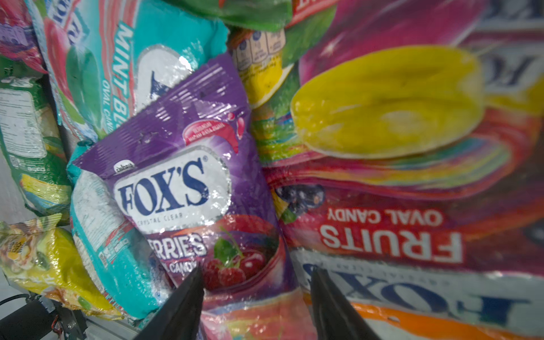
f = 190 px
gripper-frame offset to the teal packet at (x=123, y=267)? left: 9.8 cm; down: 3.6 cm; forward: 3.6 cm
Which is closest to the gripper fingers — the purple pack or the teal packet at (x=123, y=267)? the purple pack
